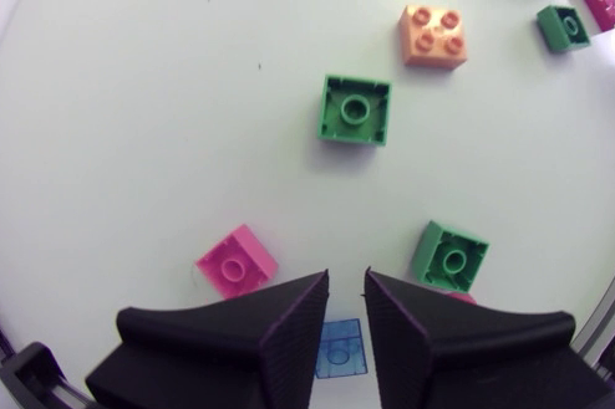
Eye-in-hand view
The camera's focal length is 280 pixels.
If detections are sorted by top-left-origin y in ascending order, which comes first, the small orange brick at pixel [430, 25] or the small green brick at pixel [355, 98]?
The small orange brick.

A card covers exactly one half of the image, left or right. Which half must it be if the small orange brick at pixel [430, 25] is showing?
Left.

